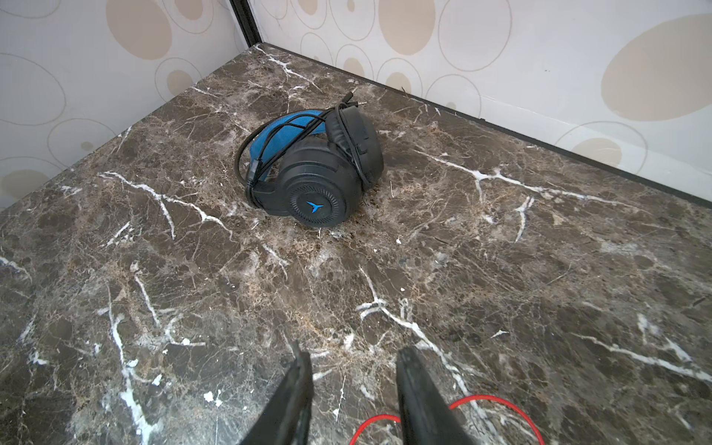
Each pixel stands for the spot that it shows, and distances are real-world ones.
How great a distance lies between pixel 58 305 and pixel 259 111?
387 millimetres

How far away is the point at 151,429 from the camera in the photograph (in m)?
0.24

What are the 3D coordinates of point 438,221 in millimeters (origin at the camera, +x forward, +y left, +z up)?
(320, -106, -2)

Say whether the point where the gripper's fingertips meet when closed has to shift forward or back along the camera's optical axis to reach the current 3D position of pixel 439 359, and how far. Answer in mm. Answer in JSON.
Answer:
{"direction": "forward", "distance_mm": 150}

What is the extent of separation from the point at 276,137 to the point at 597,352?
1.473 ft

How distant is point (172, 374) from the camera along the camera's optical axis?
10.35 inches

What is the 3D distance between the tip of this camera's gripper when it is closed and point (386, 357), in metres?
0.18

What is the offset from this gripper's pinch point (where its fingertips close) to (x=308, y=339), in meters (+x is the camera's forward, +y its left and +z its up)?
(0.171, 0.049, -0.069)

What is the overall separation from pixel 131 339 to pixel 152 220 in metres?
0.16

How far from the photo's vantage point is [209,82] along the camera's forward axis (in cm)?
54.9

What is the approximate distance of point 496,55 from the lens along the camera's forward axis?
1.192ft

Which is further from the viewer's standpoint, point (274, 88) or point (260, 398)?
point (274, 88)

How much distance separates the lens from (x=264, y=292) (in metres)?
0.30

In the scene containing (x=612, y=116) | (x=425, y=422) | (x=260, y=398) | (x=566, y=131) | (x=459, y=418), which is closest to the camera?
(x=425, y=422)

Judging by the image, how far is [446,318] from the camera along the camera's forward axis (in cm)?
26.2

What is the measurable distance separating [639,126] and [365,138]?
351 millimetres

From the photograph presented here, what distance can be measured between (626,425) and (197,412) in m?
0.38

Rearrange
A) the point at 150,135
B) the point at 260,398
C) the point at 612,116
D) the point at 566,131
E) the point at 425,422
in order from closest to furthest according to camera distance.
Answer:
the point at 425,422 → the point at 260,398 → the point at 612,116 → the point at 566,131 → the point at 150,135

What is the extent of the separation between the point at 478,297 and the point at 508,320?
0.03 m

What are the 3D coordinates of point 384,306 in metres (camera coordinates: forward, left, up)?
(0.274, -0.032, -0.089)

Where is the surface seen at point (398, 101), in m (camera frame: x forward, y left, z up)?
(0.446, -0.077, 0.197)

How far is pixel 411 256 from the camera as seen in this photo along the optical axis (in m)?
0.30

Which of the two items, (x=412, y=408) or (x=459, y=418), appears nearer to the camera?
(x=412, y=408)

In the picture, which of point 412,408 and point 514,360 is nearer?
point 412,408

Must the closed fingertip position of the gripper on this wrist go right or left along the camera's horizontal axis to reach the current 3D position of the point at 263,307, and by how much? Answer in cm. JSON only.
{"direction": "left", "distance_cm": 10.5}

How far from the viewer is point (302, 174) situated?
0.26 metres

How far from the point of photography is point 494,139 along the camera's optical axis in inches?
14.89
